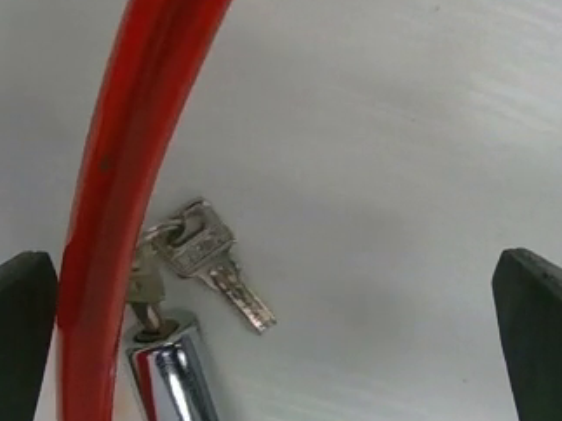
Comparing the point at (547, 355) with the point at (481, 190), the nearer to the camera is the point at (547, 355).
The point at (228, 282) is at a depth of 20cm.
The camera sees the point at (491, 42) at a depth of 18cm.
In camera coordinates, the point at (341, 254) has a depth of 20cm.
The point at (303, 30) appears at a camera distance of 18cm.
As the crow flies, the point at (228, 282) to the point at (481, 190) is 7cm.
